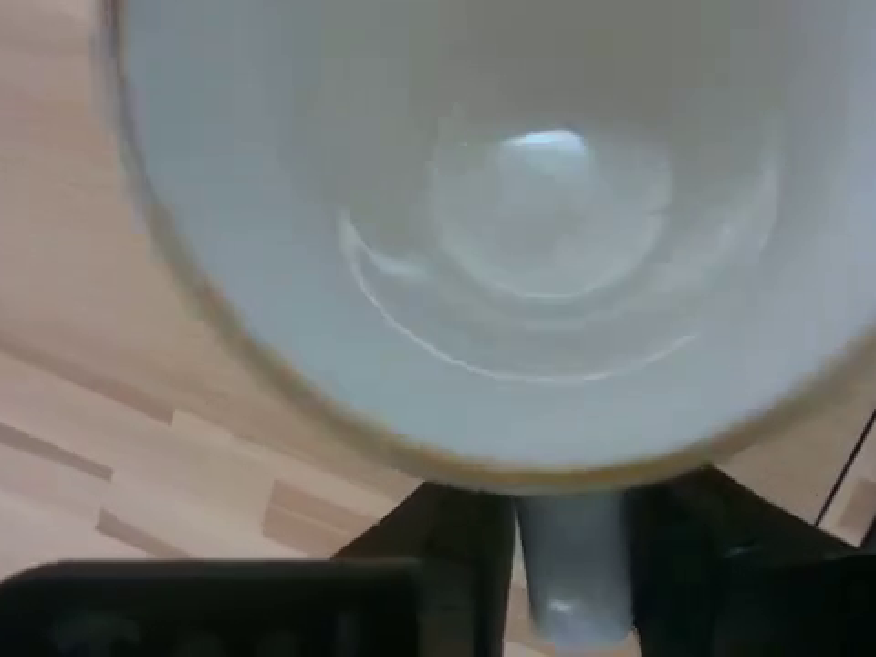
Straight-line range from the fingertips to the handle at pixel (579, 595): 0.035 m.
